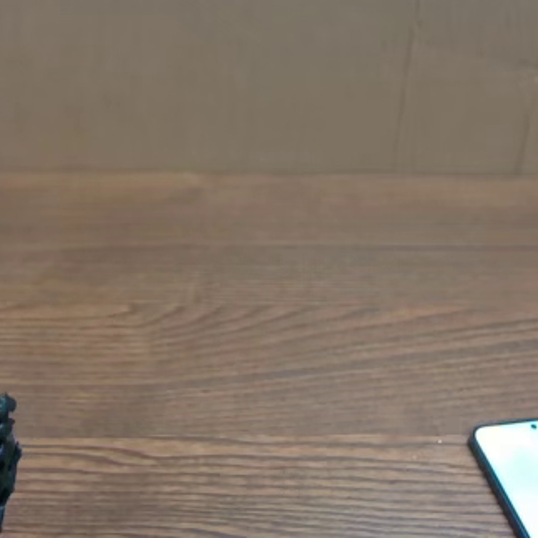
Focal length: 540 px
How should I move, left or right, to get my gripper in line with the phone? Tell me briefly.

I'm going with right.

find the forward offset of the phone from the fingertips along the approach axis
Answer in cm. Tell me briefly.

Roughly 14 centimetres.

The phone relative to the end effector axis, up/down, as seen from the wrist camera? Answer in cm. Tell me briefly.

16 centimetres down relative to the gripper axis.

